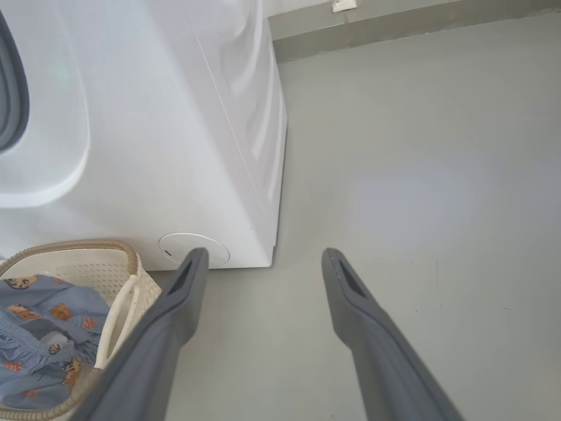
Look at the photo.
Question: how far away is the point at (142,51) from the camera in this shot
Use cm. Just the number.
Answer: 20.0

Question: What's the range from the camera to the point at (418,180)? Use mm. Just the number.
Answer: 529

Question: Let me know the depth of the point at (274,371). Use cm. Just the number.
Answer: 38.2

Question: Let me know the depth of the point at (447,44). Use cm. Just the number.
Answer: 76.7

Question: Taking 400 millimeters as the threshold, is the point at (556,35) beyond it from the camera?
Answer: Yes

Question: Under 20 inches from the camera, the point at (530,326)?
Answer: Yes

